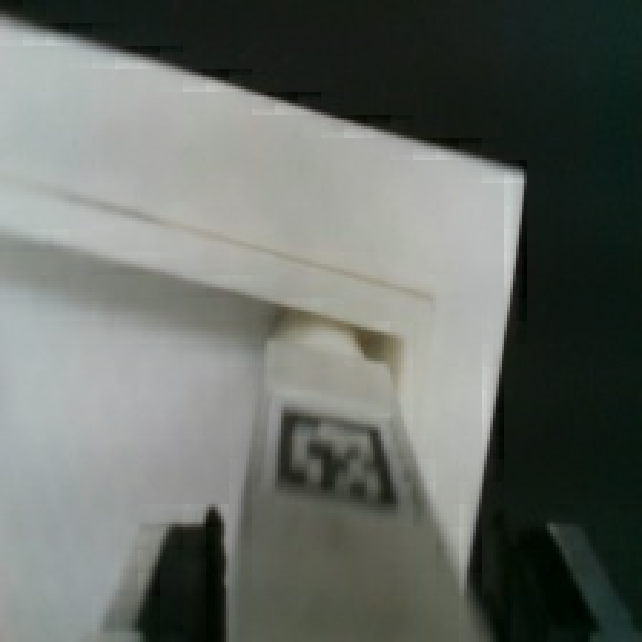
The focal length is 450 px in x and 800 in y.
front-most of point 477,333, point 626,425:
point 477,333
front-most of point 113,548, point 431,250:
point 431,250
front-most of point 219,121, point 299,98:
point 219,121
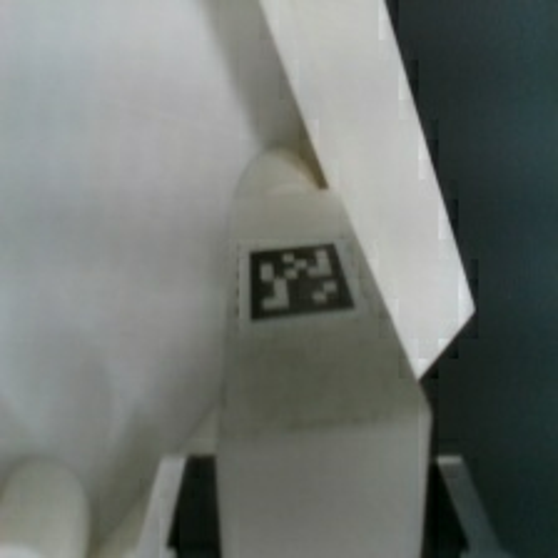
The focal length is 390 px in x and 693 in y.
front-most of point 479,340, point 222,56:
point 222,56
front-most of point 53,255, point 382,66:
point 382,66
